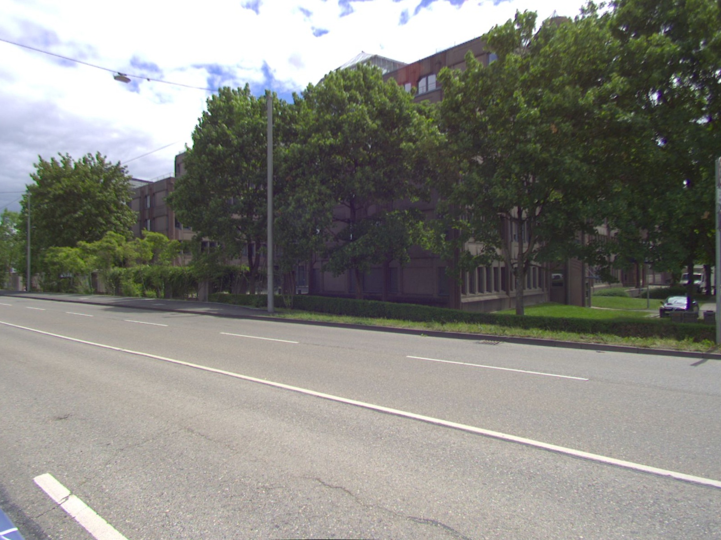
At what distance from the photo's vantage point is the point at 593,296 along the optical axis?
45.3 metres

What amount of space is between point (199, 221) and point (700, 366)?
2158 centimetres

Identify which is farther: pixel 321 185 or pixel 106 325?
pixel 321 185

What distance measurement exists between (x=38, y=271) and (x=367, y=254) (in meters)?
40.6

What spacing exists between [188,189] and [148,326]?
12.5m

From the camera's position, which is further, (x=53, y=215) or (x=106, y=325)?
(x=53, y=215)

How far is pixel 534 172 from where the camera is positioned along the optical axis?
52.4ft

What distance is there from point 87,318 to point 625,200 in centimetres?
1985

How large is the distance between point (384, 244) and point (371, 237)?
2.85 feet

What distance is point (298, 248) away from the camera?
22756 mm

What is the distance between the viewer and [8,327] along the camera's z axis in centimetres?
1343

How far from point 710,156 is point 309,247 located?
1419 cm

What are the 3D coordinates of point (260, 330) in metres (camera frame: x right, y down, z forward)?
(-2.97, 1.75, 13.23)

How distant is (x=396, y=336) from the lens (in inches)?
471

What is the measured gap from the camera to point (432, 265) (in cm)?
2886

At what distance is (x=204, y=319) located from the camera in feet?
56.5

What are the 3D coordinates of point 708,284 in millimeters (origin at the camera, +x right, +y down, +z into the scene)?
(37993, 1494, 52148)

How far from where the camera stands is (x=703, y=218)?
16.2m

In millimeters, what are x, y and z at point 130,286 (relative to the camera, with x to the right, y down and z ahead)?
(-16680, 1167, 31569)

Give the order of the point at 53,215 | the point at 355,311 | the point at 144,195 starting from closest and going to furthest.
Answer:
1. the point at 355,311
2. the point at 53,215
3. the point at 144,195

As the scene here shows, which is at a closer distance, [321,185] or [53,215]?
[321,185]

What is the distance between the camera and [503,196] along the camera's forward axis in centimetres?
1528

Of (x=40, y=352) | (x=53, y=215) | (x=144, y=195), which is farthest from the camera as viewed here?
(x=144, y=195)
